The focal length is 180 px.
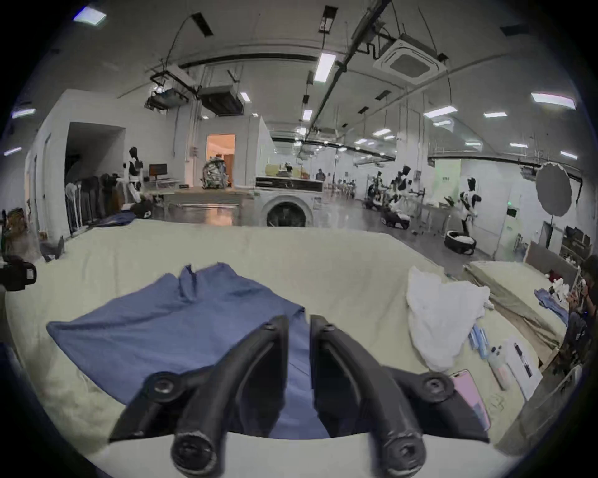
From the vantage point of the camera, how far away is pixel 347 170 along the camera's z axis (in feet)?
23.569

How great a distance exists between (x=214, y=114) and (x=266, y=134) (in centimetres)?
236.8

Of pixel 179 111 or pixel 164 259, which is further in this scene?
pixel 179 111

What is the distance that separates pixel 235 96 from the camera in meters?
4.193

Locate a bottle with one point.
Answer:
[500,368]

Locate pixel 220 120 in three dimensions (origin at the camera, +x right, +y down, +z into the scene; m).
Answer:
(-2.870, -4.320, 5.092)

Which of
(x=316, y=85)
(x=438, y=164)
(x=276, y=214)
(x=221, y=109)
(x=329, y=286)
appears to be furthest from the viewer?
(x=316, y=85)

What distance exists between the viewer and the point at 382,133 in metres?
6.354

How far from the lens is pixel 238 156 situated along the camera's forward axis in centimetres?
567.5

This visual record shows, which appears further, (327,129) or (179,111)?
(327,129)

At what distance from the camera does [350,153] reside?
694.1cm

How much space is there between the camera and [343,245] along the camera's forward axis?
0.792 m

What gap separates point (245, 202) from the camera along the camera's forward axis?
4.756ft

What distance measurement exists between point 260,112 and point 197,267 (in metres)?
8.491

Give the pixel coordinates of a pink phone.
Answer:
[471,397]

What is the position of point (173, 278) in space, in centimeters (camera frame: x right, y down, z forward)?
(-35.9, 11.4, 41.4)

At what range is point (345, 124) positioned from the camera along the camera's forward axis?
7096 mm

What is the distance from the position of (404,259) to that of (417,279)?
203mm

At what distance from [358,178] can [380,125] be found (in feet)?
9.131
